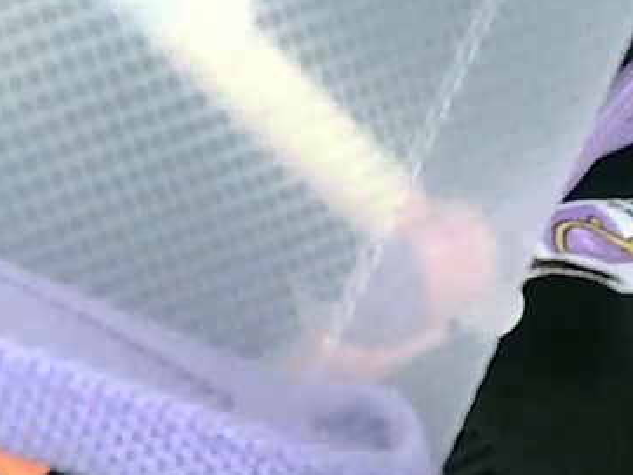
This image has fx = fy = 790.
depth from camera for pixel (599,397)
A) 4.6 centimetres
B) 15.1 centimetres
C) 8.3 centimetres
B
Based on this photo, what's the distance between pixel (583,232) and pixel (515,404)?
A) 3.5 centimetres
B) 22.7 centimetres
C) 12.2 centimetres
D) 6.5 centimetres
A
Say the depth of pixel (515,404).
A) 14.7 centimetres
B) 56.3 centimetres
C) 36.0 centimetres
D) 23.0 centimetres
A
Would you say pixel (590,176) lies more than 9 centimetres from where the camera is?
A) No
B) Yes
B
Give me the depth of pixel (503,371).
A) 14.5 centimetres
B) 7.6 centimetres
A
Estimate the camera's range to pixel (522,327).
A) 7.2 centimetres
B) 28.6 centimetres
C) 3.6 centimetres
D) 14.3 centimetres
D
